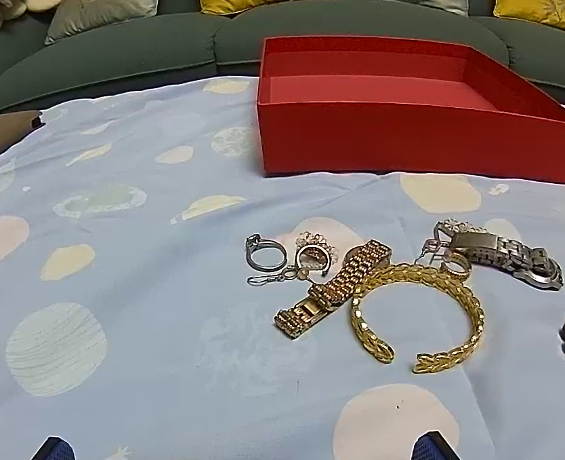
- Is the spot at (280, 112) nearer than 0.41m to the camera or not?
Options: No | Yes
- Yes
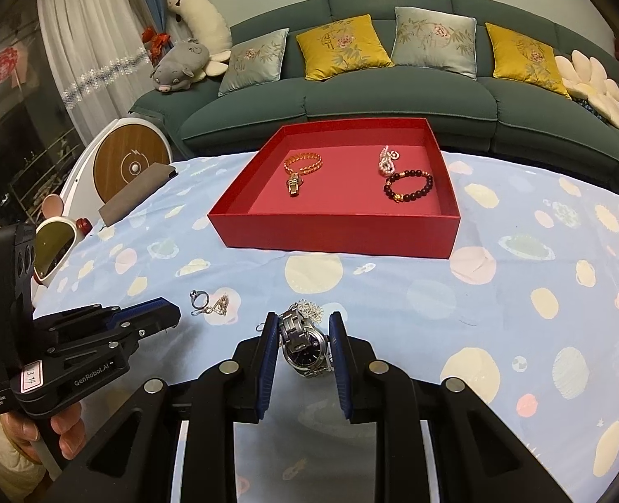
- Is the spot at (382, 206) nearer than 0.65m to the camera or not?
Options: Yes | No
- Yes
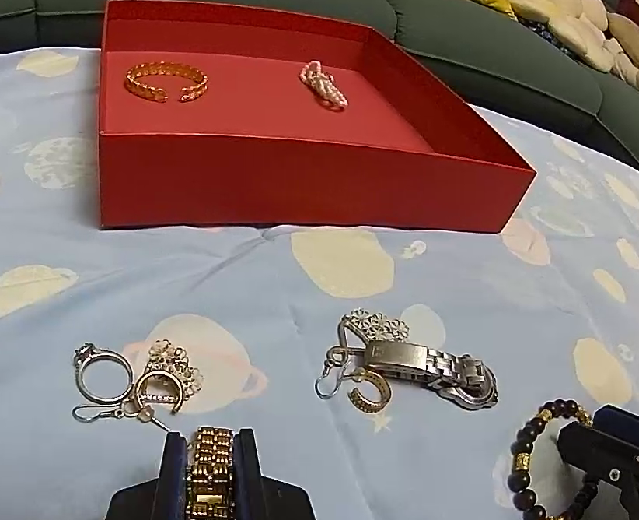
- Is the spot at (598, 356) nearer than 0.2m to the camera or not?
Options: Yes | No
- No
